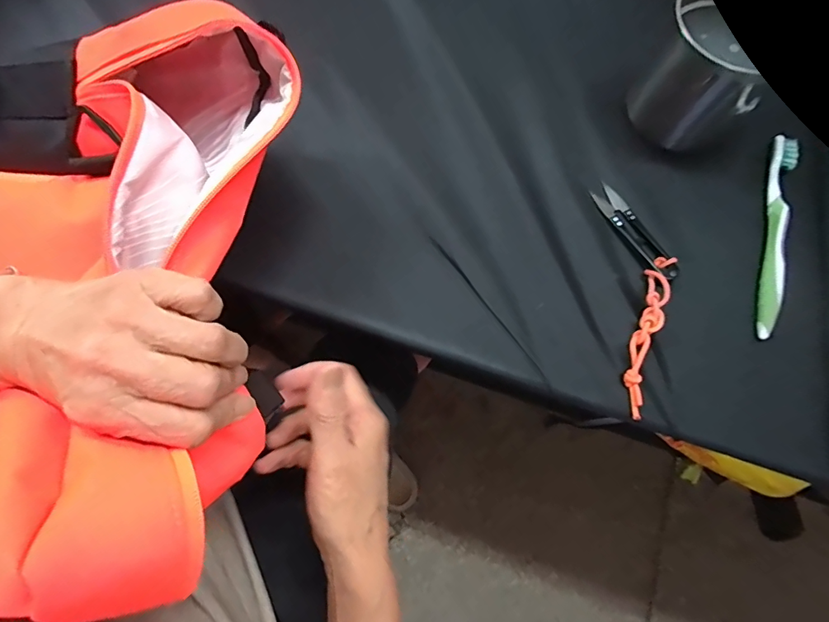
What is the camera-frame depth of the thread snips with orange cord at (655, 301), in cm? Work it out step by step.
Edge pixels: (602, 185), (641, 417)
Real span across the view ≈ 18.7 cm
Span in the image = sqrt((641 - 602)^2 + (417 - 185)^2) = 235 px
Focal length ≈ 430 px
Depth = focal length * real span / span in the image = 430 * 18.7 / 235 = 34.2 cm
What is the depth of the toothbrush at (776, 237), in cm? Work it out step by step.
Edge pixels: (786, 137), (764, 340)
Real span across the view ≈ 16.8 cm
Span in the image = sqrt((786 - 764)^2 + (340 - 137)^2) = 204 px
Depth = focal length * real span / span in the image = 430 * 16.8 / 204 = 35.4 cm
